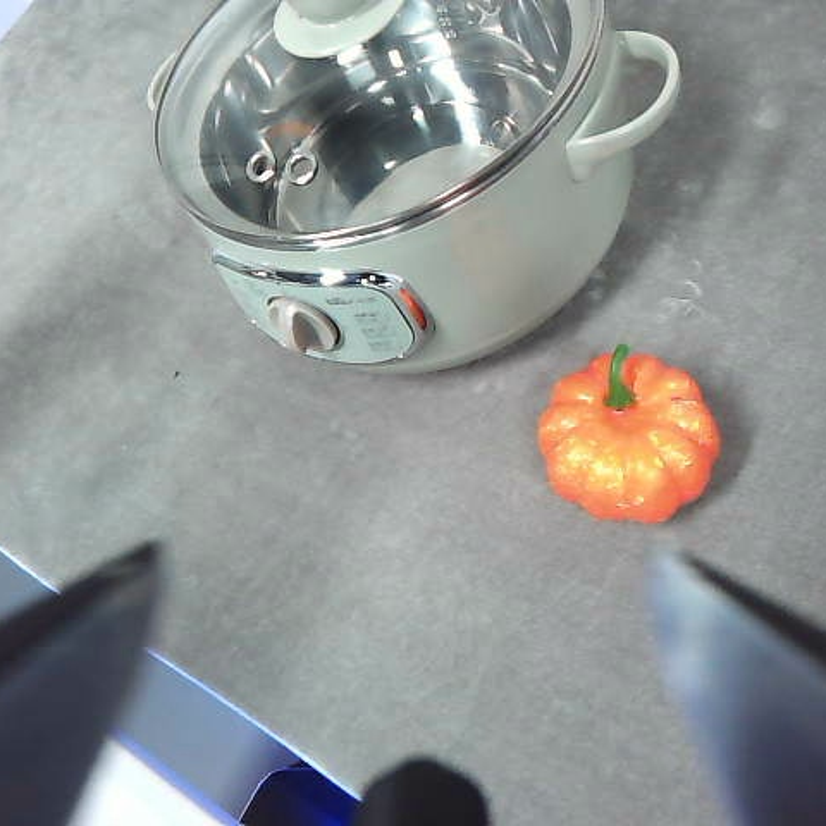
What's the left-right, up-down, front-back correction to get the jaws on the pot at column 463, row 257? Give it in mm. Answer in JSON. Positive means right and up and forward.
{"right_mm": 26, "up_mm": 8, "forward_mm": 247}
What's the left-right, up-down, front-back correction to get the jaws on the lid at column 377, row 102? Give it in mm. Answer in JSON. Positive means right and up and forward.
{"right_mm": -20, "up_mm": 76, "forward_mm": 432}
How should I move, left or right, to get my gripper in line with the pumpkin at column 630, row 437? Answer in JSON.
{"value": "right"}
If the hand keeps moving straight where it points, how far until the fingertips are level with the pumpkin at column 630, row 437? Give it in mm. Answer in JSON.
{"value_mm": 209}
